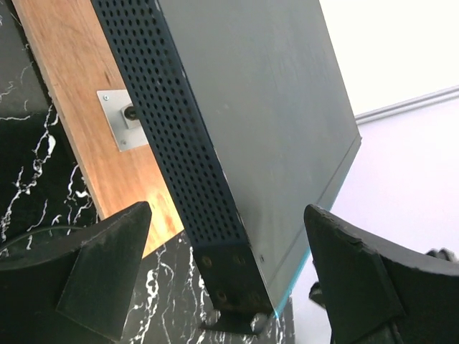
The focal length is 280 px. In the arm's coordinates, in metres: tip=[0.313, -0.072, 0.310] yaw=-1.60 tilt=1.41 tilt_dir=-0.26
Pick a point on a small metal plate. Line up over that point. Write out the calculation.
Small metal plate: pixel (122, 119)
Going straight down, the gripper lands at: (227, 210)
Error right in the image: about 0.095 m (measured in the arm's xy plane; from this camera angle, the point appears left of the landing spot)
Error up in the image: about 0.227 m
Image right, in the arm's axes = (cos(yaw), sin(yaw)) = (cos(-1.60), sin(-1.60)) = (-0.029, -1.000)
Image up, in the arm's axes = (-sin(yaw), cos(yaw)) = (1.000, -0.029)
Move = error right * image right + error up * image up = 0.095 * (-0.029, -1.000) + 0.227 * (1.000, -0.029) = (0.224, -0.102) m
Target = tip + move = (0.313, -0.072) + (0.224, -0.102) = (0.537, -0.174) m
Distance to move = sqrt(0.224^2 + (-0.102)^2) = 0.246 m
Lined up already (within 0.02 m)? 0.246 >= 0.02, so no
